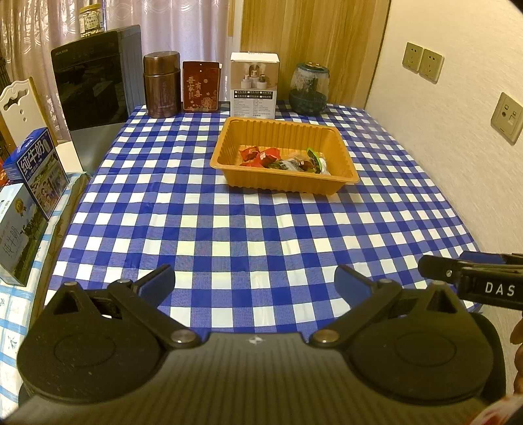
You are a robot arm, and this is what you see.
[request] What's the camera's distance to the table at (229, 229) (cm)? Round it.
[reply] 40
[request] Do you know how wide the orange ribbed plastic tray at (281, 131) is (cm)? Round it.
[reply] 27
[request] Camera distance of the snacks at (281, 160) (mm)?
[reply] 518
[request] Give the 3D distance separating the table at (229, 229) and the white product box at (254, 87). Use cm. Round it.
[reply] 44
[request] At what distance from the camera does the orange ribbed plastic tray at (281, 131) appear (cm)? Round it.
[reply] 57
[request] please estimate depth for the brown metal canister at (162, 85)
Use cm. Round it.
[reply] 60
